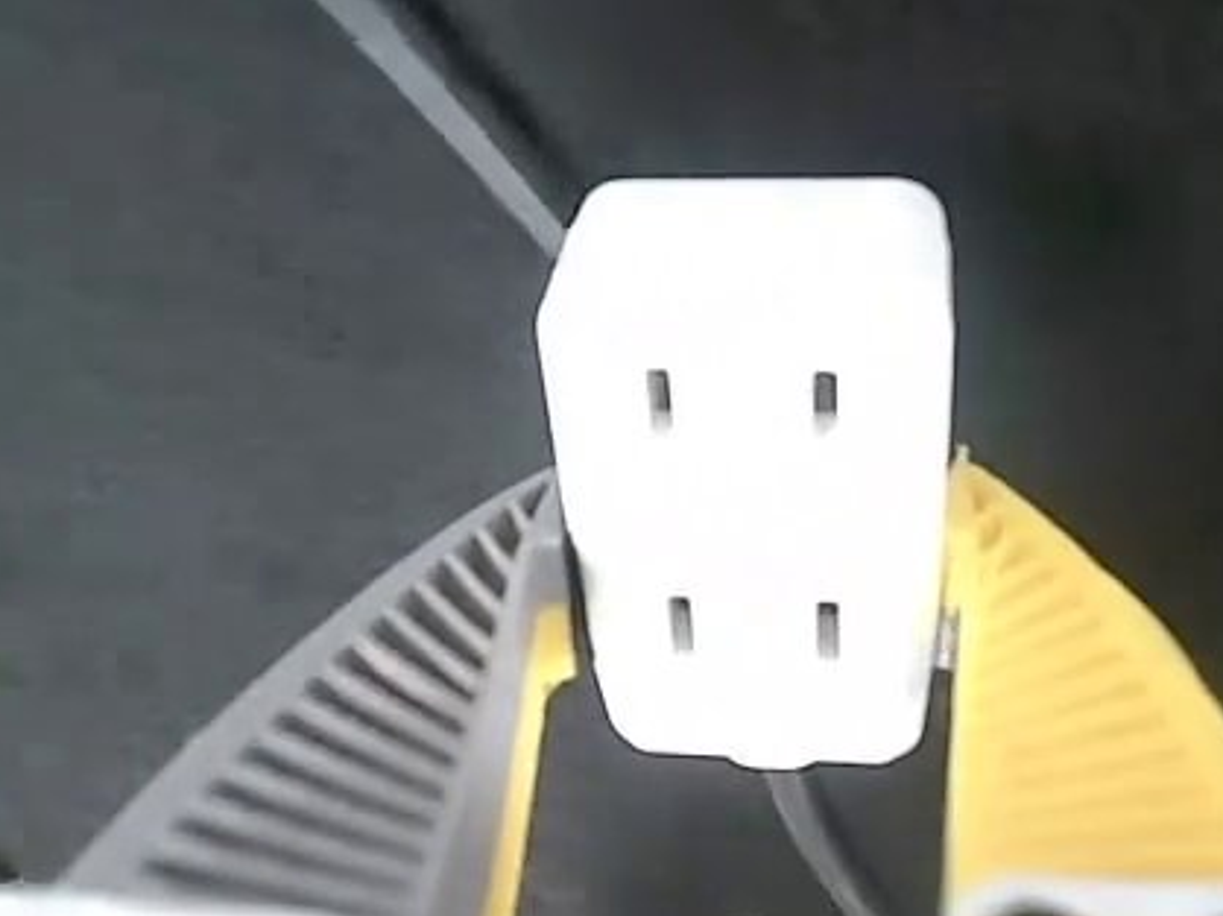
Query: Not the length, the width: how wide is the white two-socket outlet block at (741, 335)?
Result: Approx. 3.2 centimeters
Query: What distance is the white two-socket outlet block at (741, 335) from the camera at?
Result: Approx. 10.2 centimeters
